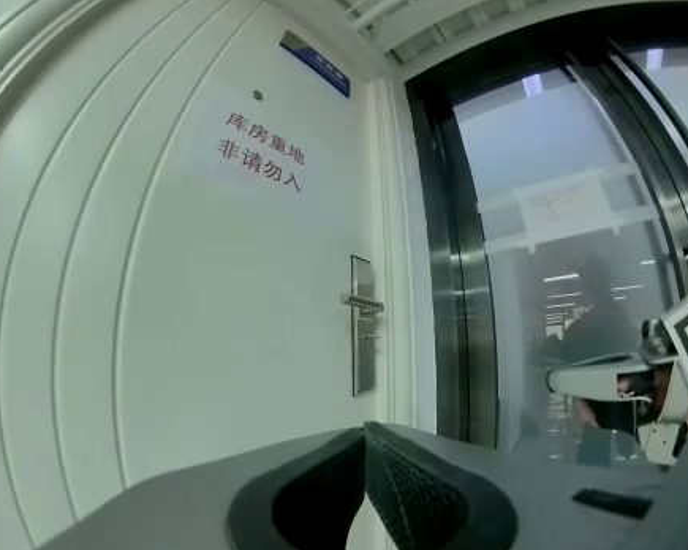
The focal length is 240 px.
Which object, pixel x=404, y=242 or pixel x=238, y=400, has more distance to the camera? pixel x=404, y=242
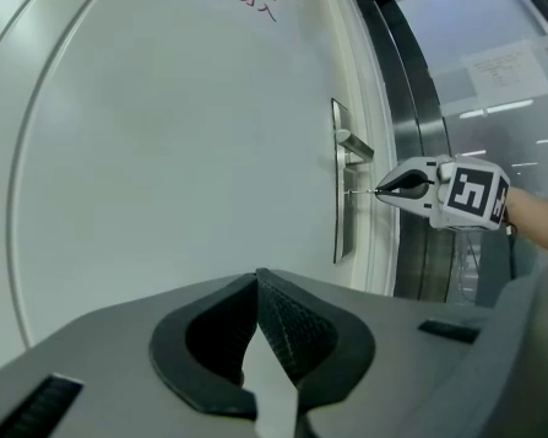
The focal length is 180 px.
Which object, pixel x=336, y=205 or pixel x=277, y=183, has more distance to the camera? pixel x=336, y=205
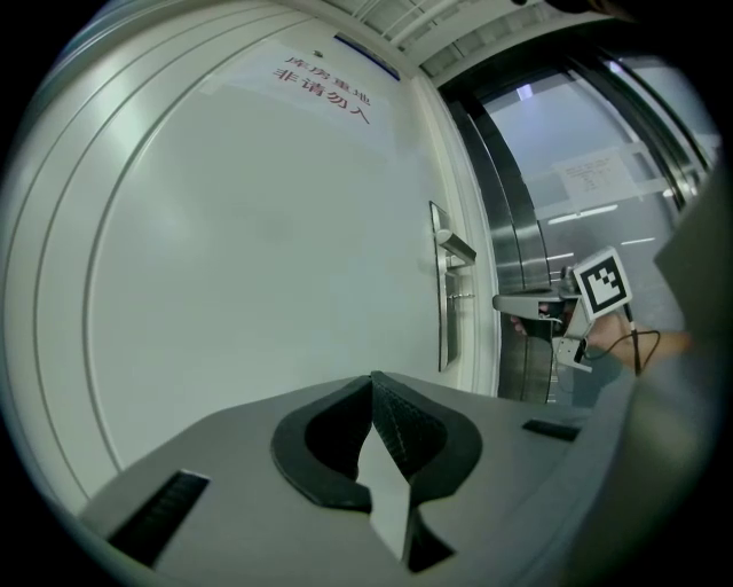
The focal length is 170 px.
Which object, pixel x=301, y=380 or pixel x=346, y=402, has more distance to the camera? pixel x=301, y=380
